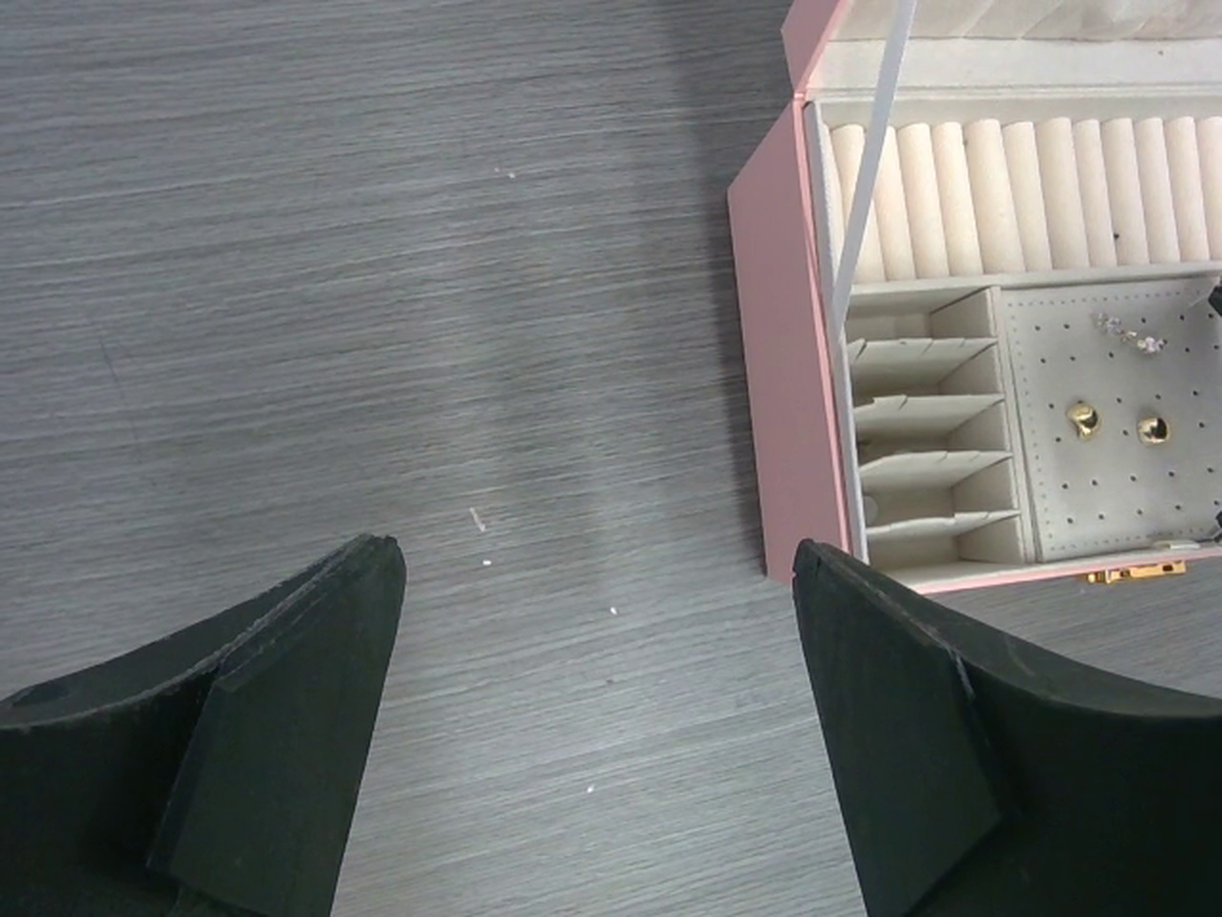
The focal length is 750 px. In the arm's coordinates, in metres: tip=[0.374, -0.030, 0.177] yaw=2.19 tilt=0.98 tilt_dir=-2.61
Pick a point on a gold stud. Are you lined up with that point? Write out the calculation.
Gold stud: at (1083, 419)
Spot straight below the gripper: (547, 545)
Error right in the image ≈ 0.181 m
Error up in the image ≈ 0.043 m
Image right, in the arm's axes = (cos(yaw), sin(yaw)) = (cos(2.19), sin(2.19)) = (-0.580, 0.814)
Image up, in the arm's axes = (-sin(yaw), cos(yaw)) = (-0.814, -0.580)
Move = error right × image right + error up × image up = 0.181 × (-0.580, 0.814) + 0.043 × (-0.814, -0.580) = (-0.140, 0.122) m
Target = tip + move = (0.374, -0.030) + (-0.140, 0.122) = (0.234, 0.092) m
Distance to move = √((-0.140)² + 0.122²) = 0.186 m
Lined up (within 0.02 m)? 0.186 ≥ 0.02, so no
